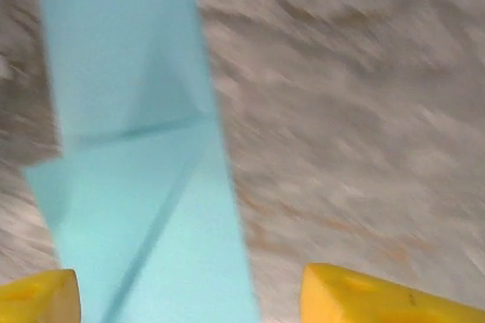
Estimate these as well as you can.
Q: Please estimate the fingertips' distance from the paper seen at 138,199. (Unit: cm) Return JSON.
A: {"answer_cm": 12.7}
